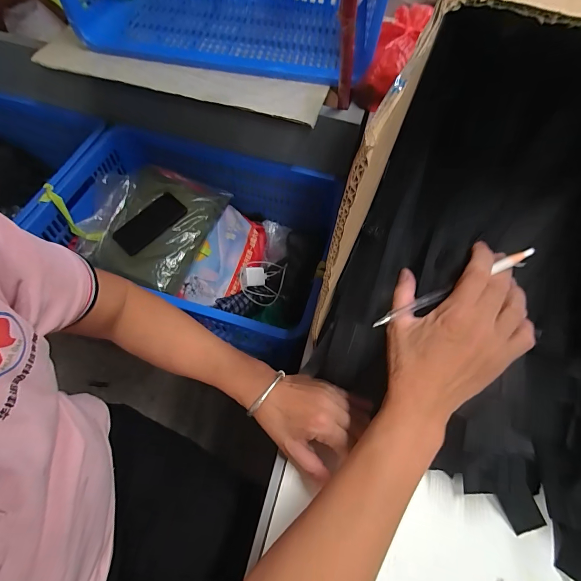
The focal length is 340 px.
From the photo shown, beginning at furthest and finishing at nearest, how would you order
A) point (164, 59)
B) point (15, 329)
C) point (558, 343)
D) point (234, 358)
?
1. point (164, 59)
2. point (234, 358)
3. point (558, 343)
4. point (15, 329)

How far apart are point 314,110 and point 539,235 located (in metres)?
0.471

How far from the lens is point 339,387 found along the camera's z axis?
14.53 inches

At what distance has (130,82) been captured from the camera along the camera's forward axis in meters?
0.667

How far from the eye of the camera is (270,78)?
0.697 meters

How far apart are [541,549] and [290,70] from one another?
0.818 meters

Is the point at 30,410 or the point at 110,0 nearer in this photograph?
the point at 30,410

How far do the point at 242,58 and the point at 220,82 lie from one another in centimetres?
6.4

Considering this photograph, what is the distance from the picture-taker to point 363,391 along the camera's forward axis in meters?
0.363

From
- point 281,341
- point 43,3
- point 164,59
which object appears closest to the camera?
point 281,341

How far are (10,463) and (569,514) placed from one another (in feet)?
1.512

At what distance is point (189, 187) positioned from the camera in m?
0.835

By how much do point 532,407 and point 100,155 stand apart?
36.44 inches

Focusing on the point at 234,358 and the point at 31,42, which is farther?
the point at 31,42

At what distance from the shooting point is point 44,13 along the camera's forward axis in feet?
3.152

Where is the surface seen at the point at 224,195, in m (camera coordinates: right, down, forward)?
(-0.164, -0.236, 0.835)

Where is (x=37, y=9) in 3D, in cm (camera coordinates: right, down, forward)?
(-71.4, -79.4, 95.0)

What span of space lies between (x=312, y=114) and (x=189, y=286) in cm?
47.1

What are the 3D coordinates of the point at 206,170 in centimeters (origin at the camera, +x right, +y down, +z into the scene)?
(-21.3, -30.4, 85.5)

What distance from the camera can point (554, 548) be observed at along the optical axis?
1.064ft

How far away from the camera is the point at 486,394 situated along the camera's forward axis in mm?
305

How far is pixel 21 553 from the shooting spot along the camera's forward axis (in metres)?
0.238
